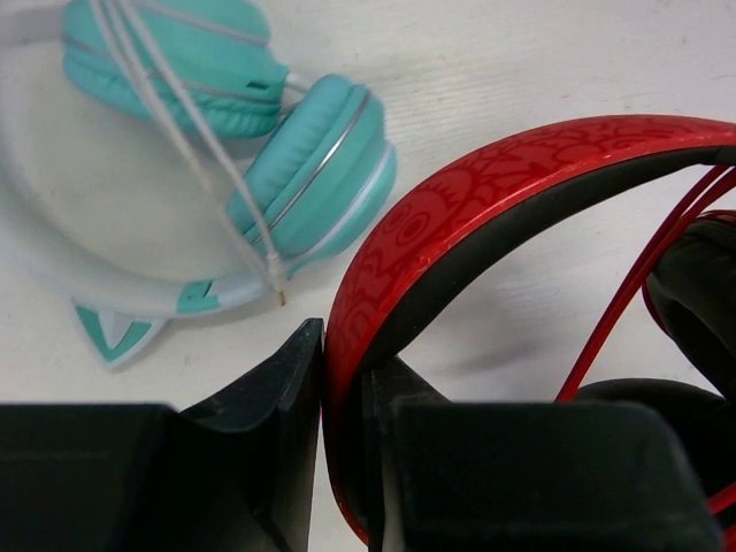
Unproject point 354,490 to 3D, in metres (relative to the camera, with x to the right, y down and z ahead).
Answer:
(-0.001, 0.053, 0.113)

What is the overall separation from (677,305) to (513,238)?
0.084 m

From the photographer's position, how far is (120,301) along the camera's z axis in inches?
8.90

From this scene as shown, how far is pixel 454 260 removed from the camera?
3.72 inches

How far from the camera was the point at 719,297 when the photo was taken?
121 millimetres

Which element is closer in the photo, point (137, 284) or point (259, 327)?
point (137, 284)

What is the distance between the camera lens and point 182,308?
228 mm

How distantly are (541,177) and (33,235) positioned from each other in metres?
0.232

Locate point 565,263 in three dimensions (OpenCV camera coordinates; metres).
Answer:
(0.128, -0.010, 0.279)

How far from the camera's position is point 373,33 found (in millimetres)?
239

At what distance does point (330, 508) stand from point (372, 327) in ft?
0.805

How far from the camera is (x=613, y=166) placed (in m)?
0.092

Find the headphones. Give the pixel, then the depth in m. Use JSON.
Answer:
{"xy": [483, 190], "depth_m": 0.095}

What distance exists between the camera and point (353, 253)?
0.261 metres

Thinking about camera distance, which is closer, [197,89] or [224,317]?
[197,89]

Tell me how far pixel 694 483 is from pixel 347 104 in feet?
0.556

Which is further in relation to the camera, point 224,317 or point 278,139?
point 224,317

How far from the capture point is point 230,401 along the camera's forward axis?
0.264 ft
